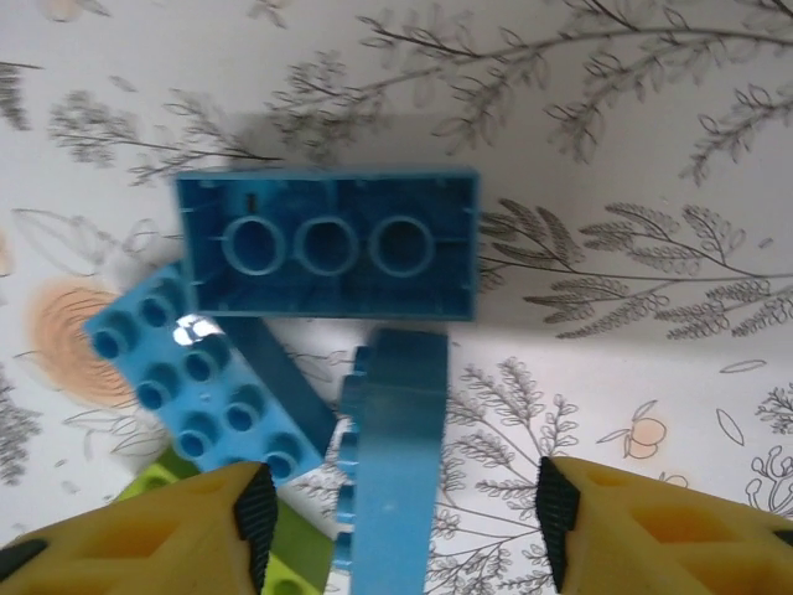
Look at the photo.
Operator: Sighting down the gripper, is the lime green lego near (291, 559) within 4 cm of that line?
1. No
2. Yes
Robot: 1
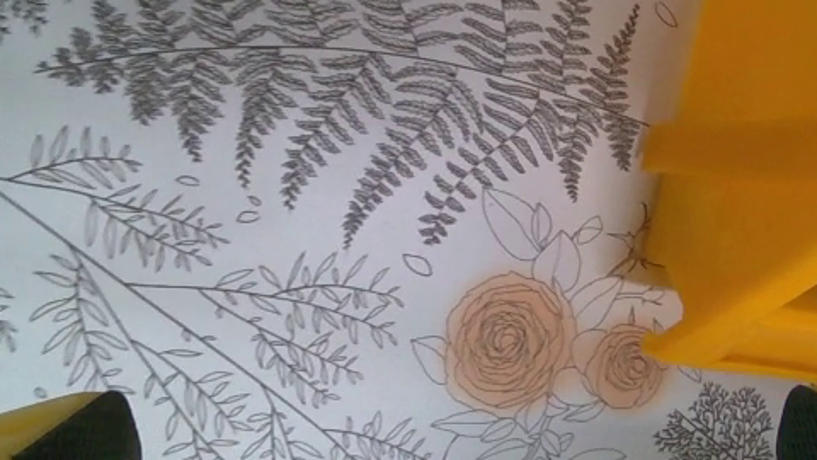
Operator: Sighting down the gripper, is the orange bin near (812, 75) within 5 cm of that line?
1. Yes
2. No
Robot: 2
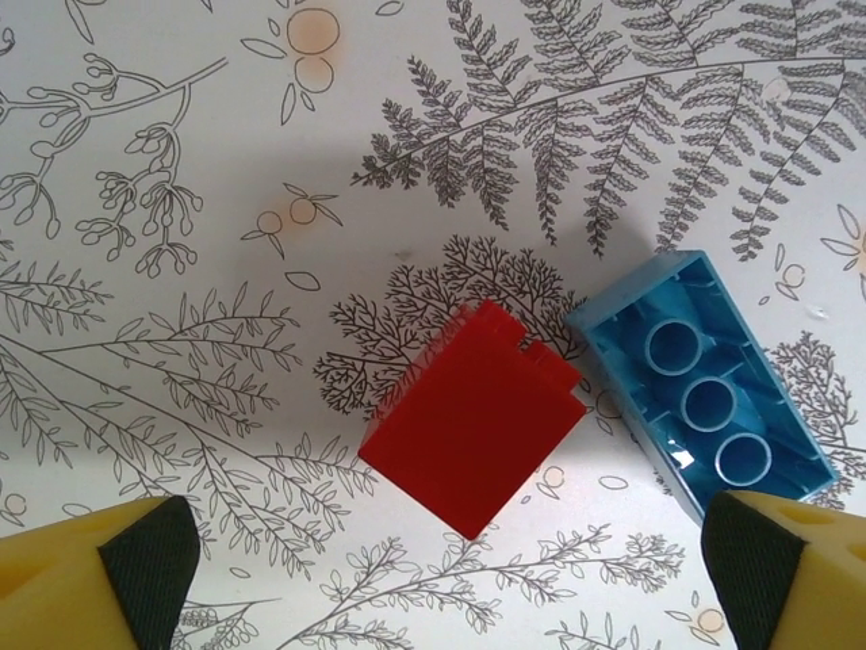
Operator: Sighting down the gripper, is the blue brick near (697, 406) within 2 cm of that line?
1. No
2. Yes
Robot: 1
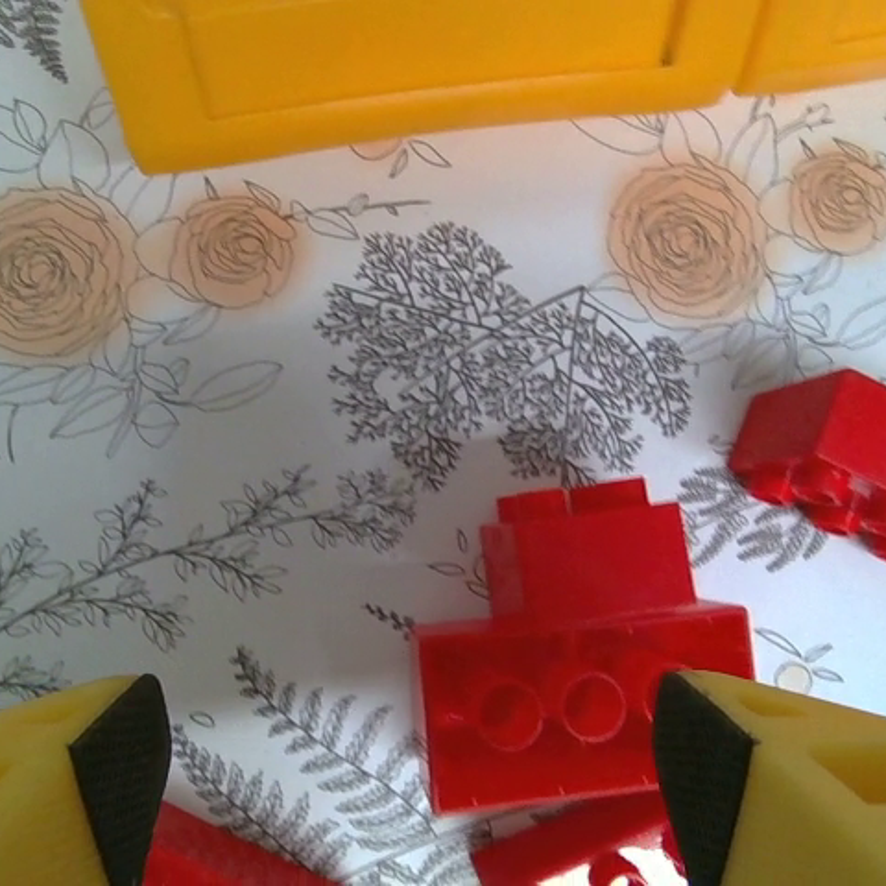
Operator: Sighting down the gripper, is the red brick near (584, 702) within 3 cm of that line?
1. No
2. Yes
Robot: 1
